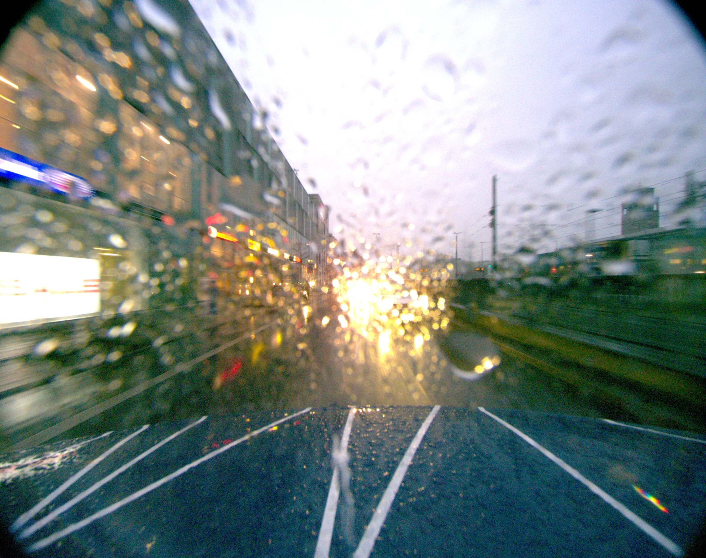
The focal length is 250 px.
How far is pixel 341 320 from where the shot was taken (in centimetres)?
1030

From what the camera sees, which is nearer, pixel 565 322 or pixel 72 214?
pixel 72 214

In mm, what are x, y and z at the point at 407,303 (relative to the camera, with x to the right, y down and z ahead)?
(2131, 891, 9943)

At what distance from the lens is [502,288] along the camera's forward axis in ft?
20.6

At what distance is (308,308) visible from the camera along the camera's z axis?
18.8 metres

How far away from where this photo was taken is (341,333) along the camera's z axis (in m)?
7.71

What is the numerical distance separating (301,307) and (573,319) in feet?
69.6

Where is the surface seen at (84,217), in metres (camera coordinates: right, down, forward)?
(-5.85, -1.40, 5.37)

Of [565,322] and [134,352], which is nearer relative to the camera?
[134,352]

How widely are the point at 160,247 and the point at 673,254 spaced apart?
81.4ft

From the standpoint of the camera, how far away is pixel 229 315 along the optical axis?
12.5 m

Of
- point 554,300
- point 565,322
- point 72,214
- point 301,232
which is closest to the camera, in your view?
point 72,214

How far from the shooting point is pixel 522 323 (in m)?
5.43

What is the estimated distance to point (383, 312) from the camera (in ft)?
32.9

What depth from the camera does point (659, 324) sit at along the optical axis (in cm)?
756

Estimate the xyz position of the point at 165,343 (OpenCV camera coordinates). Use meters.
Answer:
(-5.30, 1.74, 6.97)

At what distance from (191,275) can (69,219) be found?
9.62m

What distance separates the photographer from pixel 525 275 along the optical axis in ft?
58.6

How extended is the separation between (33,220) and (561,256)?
21426 mm

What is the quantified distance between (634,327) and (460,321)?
226 inches

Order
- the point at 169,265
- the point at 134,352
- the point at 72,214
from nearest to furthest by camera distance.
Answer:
the point at 72,214
the point at 134,352
the point at 169,265

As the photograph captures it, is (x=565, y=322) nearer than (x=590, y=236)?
Yes

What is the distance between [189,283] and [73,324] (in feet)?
19.3
